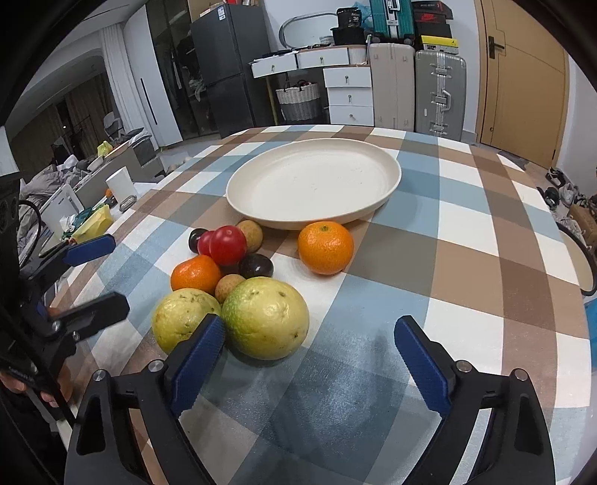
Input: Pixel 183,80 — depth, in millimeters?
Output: 1546 mm.
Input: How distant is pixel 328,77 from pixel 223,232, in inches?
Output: About 65 in apart.
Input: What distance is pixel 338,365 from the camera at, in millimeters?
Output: Around 125 mm.
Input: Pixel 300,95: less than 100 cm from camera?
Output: no
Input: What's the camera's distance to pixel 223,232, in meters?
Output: Estimated at 0.15 m.
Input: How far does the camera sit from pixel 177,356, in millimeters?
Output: Estimated at 72 mm.
